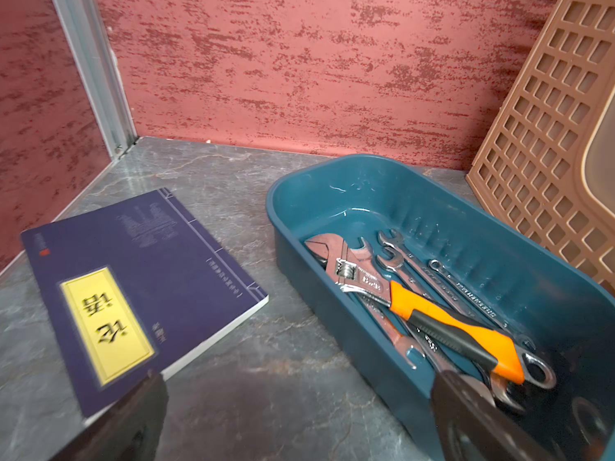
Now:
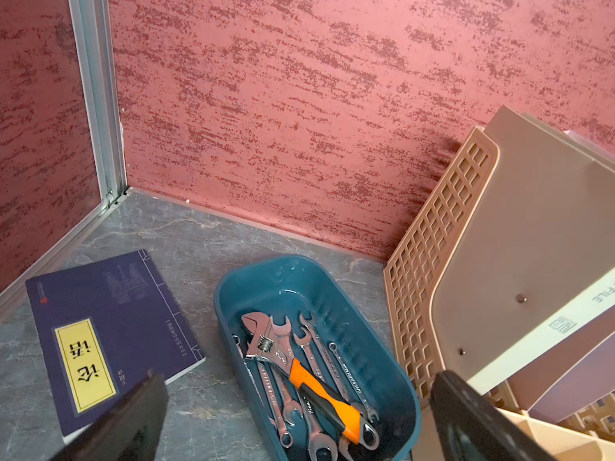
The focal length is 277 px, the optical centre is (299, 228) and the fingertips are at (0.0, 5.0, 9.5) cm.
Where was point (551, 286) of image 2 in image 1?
out of view
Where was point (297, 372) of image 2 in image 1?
[401, 297]
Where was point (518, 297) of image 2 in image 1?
out of view
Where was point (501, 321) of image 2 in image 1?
out of view
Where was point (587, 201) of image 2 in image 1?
out of view
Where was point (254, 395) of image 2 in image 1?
[356, 331]
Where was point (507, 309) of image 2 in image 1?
out of view
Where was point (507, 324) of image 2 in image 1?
out of view
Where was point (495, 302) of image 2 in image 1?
out of view
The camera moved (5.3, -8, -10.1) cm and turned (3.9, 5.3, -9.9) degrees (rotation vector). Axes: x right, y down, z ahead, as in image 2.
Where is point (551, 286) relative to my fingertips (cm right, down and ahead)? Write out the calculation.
Match in image 1: out of view, so can't triangulate
Depth by eye ≈ 22.4 cm
Right of the camera ≈ 20.4 cm
Down from the camera ≈ 4.4 cm
From the fingertips = (right, down, depth) - fingertips = (20.4, 4.4, 22.4) - (0.0, 5.0, 9.5) = (20.4, -0.6, 12.9) cm
Between the fingers? no
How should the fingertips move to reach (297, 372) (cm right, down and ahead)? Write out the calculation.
Match in image 1: (401, 297)
Lens distortion: small
Corrected for the turn = (401, 297) rotated by (-3.9, -5.3, 9.9) degrees = (360, 330)
Parallax in x = 360 - 297 = 63 px
Pixels from centre = 360 - 299 = 61 px
Depth = (focal length × move right - pixels from centre × move ahead) / parallax = (277 × 5.3 - 61 × (-10.1)) / 63 = (1468.1 - (-616.1)) / 63 = 2084.2 / 63 = 33.1 cm
Right of the camera ≈ -0.3 cm
Down from the camera ≈ 16.2 cm
From the fingertips = (right, down, depth) - fingertips = (-0.3, 16.2, 33.1) - (0.0, 5.0, 9.5) = (-0.3, 11.2, 23.6) cm
Between the fingers? no
